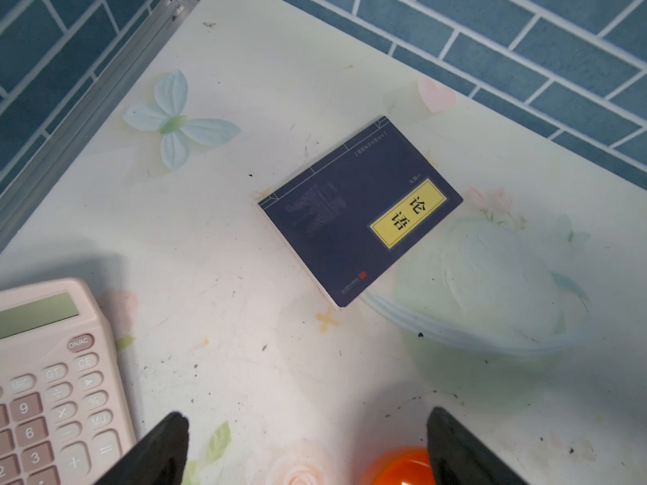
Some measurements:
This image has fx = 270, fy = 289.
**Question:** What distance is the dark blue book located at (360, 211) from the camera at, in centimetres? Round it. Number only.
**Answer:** 29

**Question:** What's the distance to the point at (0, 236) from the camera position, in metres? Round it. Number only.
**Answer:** 0.23

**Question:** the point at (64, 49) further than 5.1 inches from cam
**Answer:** yep

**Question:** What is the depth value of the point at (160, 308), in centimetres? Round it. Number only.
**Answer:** 23

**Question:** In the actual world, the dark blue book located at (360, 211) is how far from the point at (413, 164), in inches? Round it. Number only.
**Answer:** 3

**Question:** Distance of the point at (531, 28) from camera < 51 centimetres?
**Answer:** yep

